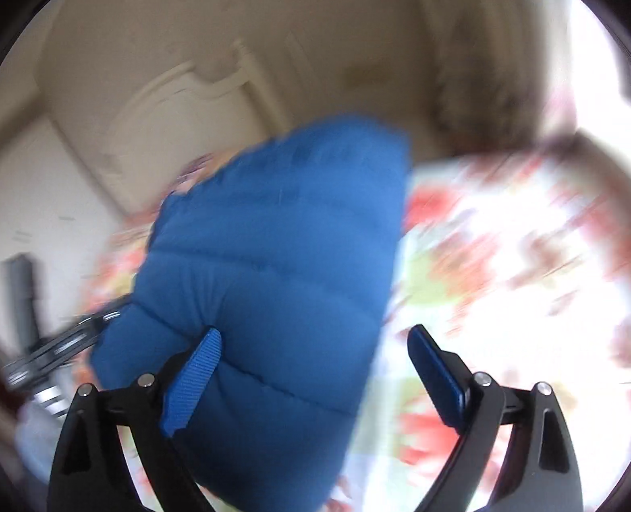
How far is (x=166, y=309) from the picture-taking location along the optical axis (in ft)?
0.426

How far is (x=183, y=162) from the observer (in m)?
1.188

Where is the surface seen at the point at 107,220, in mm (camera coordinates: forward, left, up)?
(1722, 1959, 349)

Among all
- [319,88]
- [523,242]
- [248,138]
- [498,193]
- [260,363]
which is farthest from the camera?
[248,138]

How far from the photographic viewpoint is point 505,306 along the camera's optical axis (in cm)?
15.4

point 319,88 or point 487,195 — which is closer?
point 487,195

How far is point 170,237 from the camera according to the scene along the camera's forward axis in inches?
7.00

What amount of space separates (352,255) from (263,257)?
54mm

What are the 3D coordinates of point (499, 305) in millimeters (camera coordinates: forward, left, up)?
(158, -148, -39)

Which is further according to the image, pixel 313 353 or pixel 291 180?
pixel 291 180

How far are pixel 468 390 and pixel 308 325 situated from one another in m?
0.079

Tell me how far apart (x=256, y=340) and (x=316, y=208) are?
0.308 feet

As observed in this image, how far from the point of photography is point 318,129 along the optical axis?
0.856 feet

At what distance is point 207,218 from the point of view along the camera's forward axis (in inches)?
7.14

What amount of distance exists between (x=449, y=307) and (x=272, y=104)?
1027 mm

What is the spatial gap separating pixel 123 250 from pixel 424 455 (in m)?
0.688

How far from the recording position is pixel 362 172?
0.672 feet

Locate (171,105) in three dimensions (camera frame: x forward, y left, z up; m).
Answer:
(0.924, 0.721, 0.761)

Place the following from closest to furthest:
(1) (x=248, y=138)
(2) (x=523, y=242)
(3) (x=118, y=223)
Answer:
1. (2) (x=523, y=242)
2. (1) (x=248, y=138)
3. (3) (x=118, y=223)

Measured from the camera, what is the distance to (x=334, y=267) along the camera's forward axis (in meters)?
0.142

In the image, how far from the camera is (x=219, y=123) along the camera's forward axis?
0.993m

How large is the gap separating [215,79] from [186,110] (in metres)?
0.232

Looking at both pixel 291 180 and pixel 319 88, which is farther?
pixel 319 88
